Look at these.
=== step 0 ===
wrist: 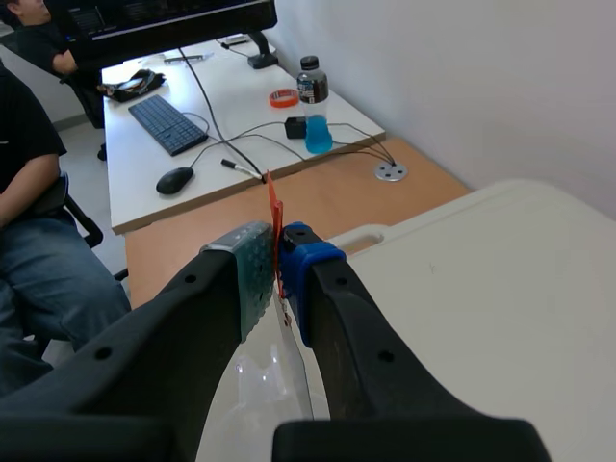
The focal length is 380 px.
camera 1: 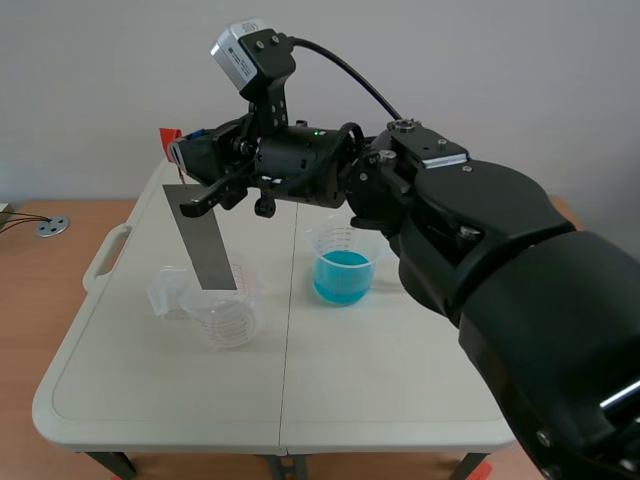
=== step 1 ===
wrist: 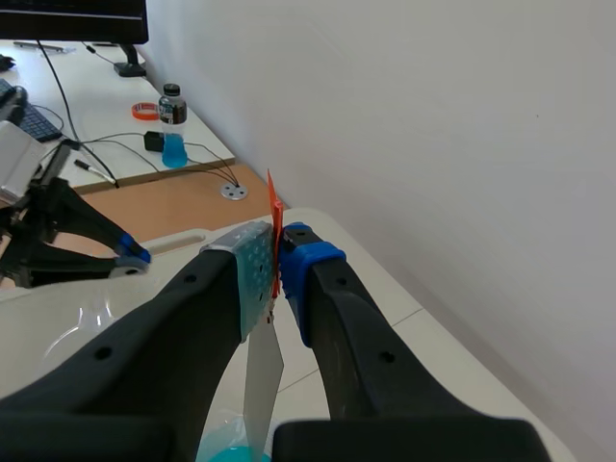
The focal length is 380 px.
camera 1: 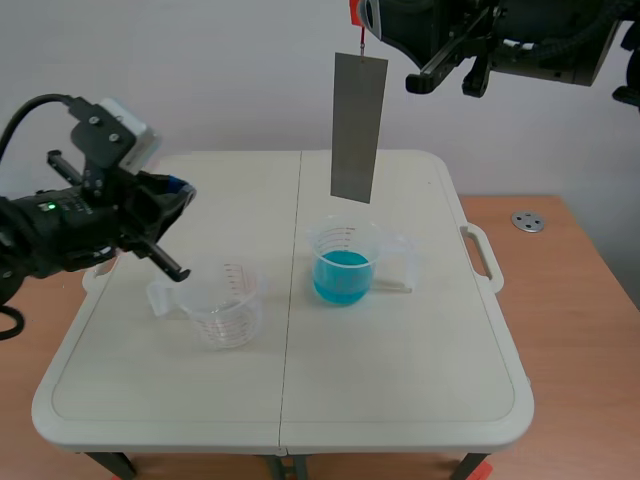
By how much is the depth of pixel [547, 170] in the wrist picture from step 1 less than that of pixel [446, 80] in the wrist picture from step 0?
236 mm

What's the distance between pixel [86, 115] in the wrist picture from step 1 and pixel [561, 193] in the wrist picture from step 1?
1268 mm

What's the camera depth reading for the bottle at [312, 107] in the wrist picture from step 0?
870 mm

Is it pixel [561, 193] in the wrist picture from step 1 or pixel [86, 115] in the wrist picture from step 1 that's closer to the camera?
Pixel [561, 193] in the wrist picture from step 1

